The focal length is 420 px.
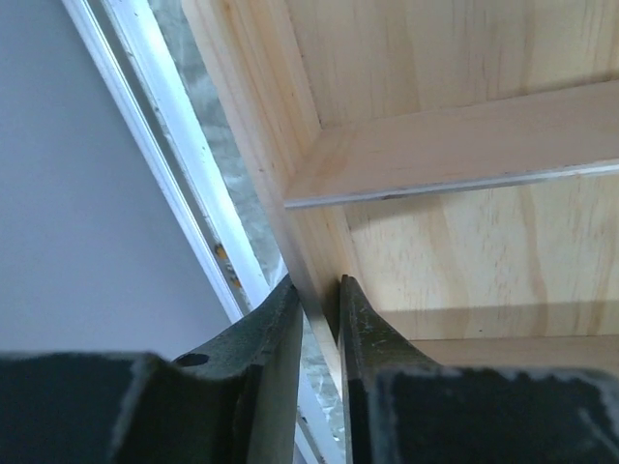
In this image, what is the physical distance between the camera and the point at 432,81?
123mm

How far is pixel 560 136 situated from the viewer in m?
0.095

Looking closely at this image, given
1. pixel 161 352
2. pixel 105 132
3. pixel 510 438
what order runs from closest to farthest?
pixel 510 438, pixel 105 132, pixel 161 352

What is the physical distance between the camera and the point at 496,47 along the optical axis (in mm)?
114

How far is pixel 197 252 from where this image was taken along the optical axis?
9.04 inches

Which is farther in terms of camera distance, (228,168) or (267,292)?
(267,292)

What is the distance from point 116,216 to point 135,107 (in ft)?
0.168

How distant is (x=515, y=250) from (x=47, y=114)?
19.0 cm

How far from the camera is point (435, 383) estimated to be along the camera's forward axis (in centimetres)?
3.2

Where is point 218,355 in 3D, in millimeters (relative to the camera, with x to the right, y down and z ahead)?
(-17, 23, 78)

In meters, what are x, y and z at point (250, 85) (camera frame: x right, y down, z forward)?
(-0.014, -0.034, 0.099)

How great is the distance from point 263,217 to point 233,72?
9.1 cm

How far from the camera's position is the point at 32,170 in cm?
16.7

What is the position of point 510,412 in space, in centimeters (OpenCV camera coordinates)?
(1.5, 1.4, 3.0)

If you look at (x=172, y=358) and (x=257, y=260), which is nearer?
(x=257, y=260)

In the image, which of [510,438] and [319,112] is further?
[319,112]

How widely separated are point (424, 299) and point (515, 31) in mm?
107

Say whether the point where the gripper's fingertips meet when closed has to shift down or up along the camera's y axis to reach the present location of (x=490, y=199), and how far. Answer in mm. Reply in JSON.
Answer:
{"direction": "up", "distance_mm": 30}

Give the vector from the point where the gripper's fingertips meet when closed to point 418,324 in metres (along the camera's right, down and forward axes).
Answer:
(0.044, 0.023, 0.036)

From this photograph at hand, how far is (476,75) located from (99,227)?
0.543 ft

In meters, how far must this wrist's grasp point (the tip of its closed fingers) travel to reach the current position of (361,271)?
0.029

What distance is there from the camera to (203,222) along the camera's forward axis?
21.5 centimetres

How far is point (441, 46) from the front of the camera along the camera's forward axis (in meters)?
0.117

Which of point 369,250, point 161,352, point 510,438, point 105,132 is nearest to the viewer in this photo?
point 510,438

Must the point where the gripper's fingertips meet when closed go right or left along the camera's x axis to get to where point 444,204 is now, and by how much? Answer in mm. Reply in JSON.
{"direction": "right", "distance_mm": 43}

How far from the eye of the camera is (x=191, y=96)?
155 millimetres

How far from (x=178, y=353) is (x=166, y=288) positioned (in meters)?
0.037
